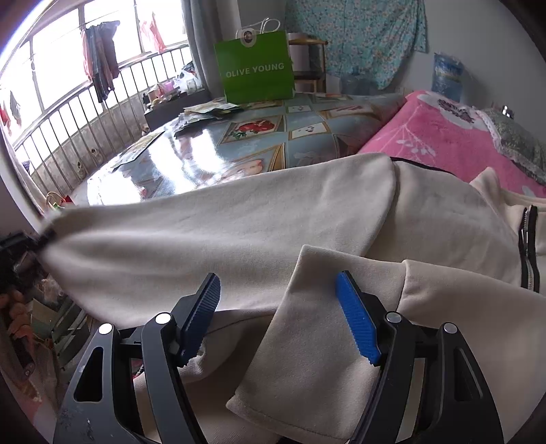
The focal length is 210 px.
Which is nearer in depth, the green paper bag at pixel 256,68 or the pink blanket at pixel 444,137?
pink blanket
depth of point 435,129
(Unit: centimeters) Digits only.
29.0
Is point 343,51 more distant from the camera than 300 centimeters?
no
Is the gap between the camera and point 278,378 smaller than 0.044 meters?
no
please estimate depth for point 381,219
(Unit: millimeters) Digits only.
154
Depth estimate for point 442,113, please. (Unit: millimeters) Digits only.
346
